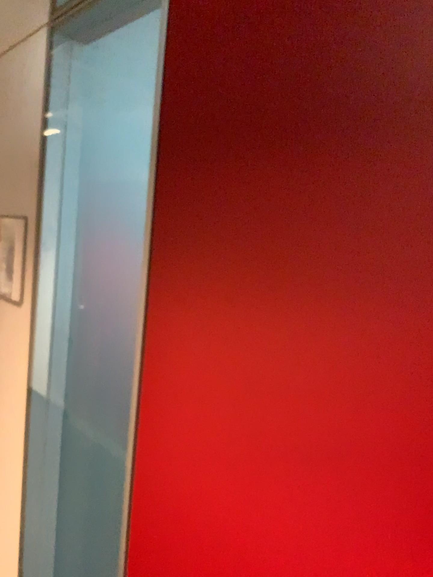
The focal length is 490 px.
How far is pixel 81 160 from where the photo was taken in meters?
1.19

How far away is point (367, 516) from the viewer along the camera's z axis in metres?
0.51

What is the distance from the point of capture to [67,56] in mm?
1125

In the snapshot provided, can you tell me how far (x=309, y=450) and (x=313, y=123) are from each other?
0.38 meters

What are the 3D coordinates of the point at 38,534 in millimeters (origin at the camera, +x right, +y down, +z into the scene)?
(-437, 621, 1204)

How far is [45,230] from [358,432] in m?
0.89

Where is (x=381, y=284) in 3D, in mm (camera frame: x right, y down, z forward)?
(169, 2, 499)

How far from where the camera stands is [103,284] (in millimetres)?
1151

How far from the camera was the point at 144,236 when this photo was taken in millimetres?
815

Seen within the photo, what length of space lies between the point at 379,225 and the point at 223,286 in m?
0.24

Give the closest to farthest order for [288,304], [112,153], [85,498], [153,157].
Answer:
[288,304], [153,157], [112,153], [85,498]

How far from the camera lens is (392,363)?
1.60 feet

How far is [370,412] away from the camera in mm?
507

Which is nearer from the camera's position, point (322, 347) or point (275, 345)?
point (322, 347)

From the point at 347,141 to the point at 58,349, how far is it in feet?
2.97

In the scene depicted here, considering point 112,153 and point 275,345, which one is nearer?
point 275,345

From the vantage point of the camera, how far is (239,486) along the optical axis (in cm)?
65

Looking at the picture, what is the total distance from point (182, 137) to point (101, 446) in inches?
29.9

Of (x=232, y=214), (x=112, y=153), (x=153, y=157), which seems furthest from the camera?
(x=112, y=153)

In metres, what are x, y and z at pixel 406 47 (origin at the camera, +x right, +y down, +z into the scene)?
(0.19, -0.23, 0.49)

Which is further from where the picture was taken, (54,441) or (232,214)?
(54,441)

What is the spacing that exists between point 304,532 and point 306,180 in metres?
0.41

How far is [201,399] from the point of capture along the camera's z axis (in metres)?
0.70
